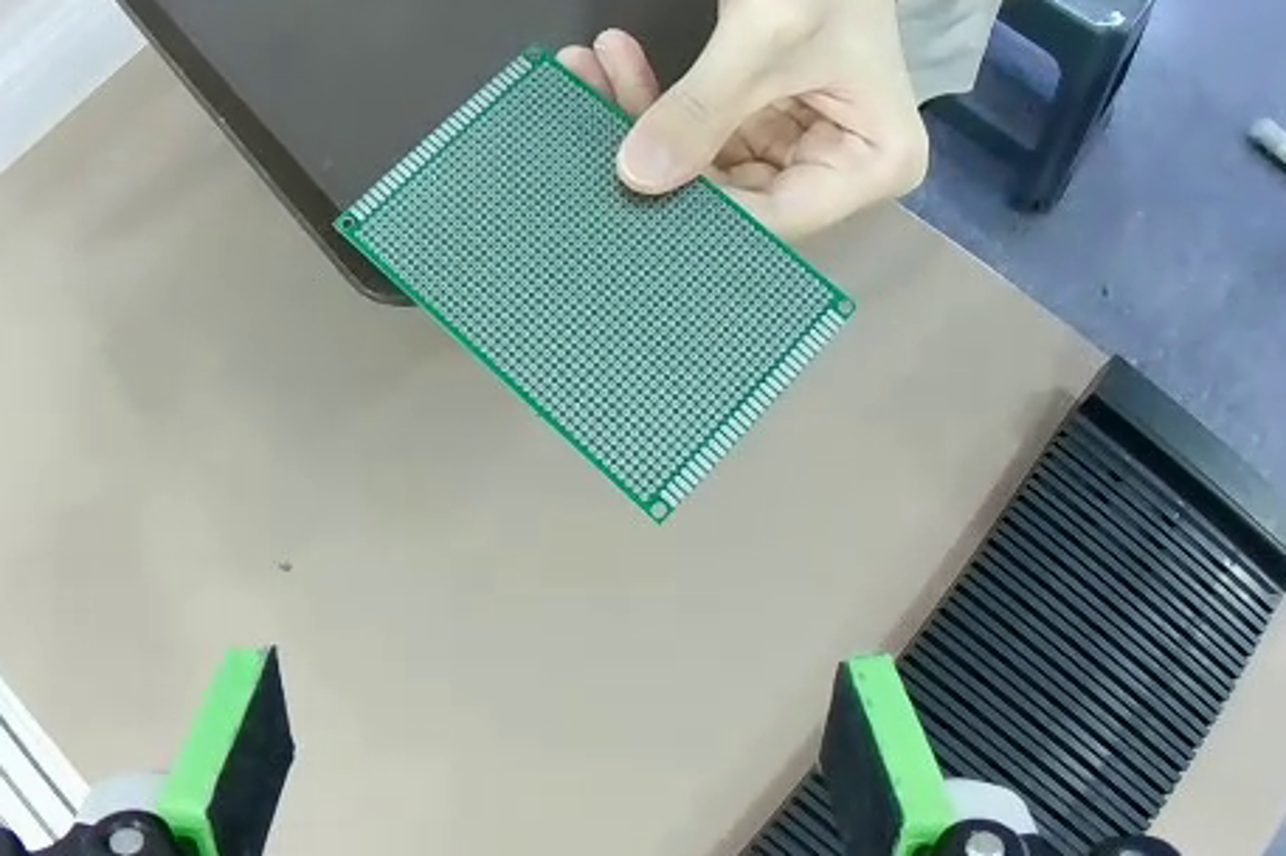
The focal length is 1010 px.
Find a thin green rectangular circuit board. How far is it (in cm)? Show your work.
Location: (648, 319)
Opposite edges: (443, 128), (758, 414)
Size in pixels = sqrt((758 - 443)**2 + (414 - 128)**2) = 425 px
Physical size ~ 11.5 cm
Distance from the camera = focal length * physical size / size in pixels = 1010 * 11.5 / 425 = 27.3 cm
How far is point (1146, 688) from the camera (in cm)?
47.7
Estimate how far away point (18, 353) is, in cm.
63.4
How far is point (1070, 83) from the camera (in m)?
1.268
